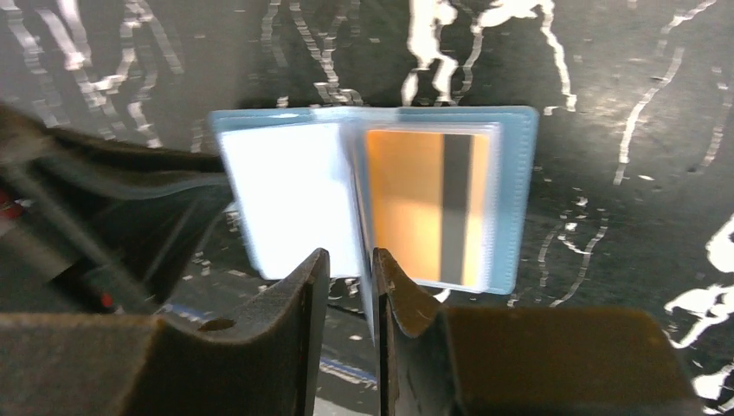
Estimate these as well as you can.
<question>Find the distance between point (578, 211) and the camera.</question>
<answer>17.2 cm</answer>
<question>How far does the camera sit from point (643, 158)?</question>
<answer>15.2 cm</answer>
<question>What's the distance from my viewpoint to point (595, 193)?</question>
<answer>16.6 cm</answer>
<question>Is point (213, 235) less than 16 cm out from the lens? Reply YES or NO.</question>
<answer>NO</answer>
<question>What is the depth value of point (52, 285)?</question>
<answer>11.6 cm</answer>
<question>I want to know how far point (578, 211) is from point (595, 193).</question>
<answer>1.1 cm</answer>
